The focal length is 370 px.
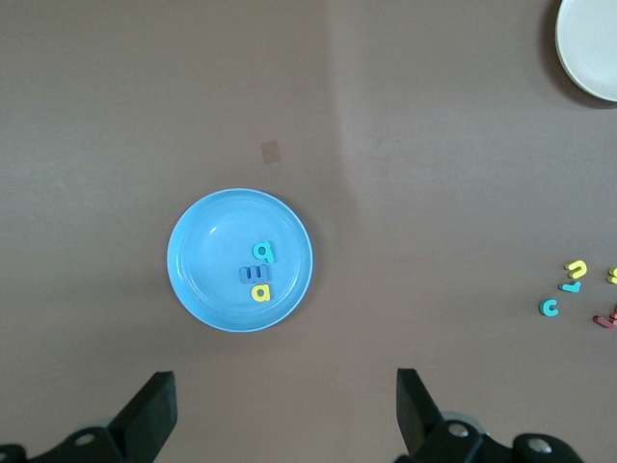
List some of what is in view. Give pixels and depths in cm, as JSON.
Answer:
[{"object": "blue plate", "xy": [207, 261], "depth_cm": 52.8}]

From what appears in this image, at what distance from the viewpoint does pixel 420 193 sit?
20.88 inches

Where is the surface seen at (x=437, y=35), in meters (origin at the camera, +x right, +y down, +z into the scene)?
(0.174, -0.277, 0.512)

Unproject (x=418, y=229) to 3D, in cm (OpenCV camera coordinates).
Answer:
(15.4, -0.9, 53.5)

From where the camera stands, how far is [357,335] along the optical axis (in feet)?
1.792

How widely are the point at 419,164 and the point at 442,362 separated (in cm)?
29.2

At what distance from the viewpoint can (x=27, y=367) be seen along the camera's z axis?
54.2 cm

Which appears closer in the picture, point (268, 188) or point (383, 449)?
point (268, 188)

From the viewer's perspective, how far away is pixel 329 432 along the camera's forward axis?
55.8cm

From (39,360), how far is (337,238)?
471 mm

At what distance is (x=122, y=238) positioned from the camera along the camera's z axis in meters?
0.529

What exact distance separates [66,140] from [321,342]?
460mm

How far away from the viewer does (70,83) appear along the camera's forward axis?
0.508m

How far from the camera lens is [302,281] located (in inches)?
20.51

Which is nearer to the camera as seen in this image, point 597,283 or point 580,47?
point 580,47

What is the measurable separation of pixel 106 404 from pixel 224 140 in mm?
425

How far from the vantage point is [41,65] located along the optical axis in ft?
1.659

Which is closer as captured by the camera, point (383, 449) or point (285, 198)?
point (285, 198)
